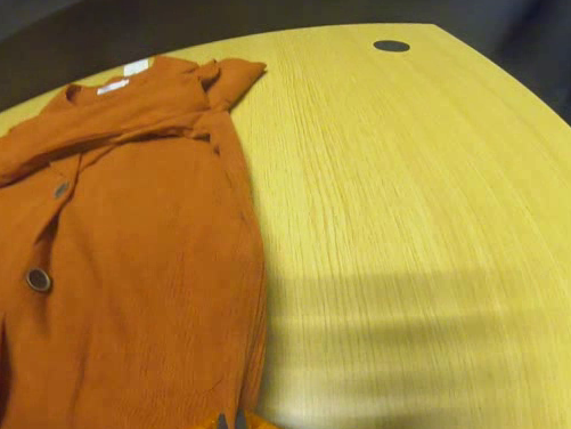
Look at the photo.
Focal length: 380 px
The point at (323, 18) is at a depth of 0.581m.
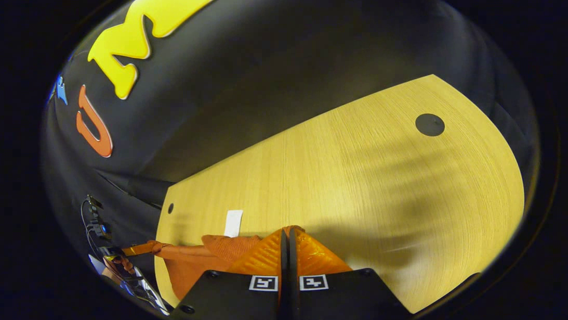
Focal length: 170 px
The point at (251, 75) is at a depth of 0.244m.
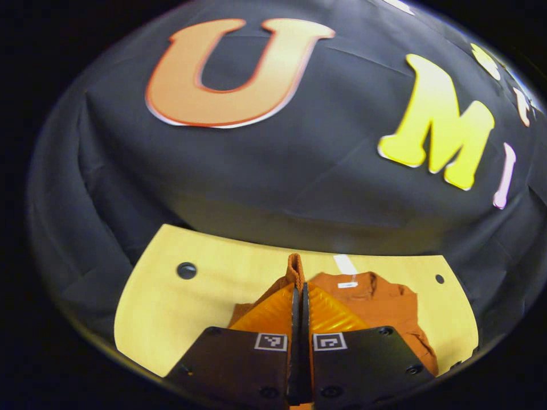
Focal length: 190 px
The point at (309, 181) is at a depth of 0.314m.
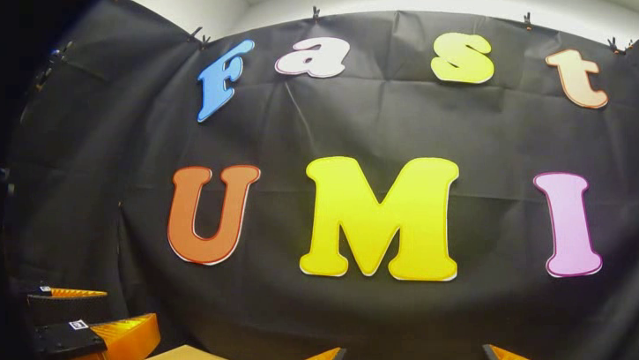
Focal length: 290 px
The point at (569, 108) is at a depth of 0.625m.
